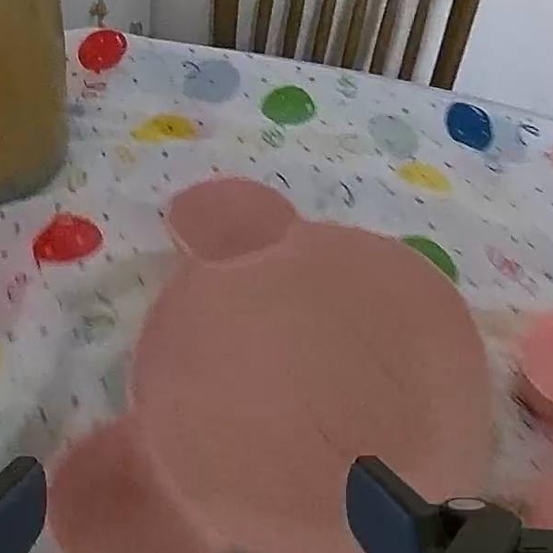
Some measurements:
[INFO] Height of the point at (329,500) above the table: 0.0 in
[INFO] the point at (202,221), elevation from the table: 0.7 in
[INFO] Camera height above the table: 10.1 in
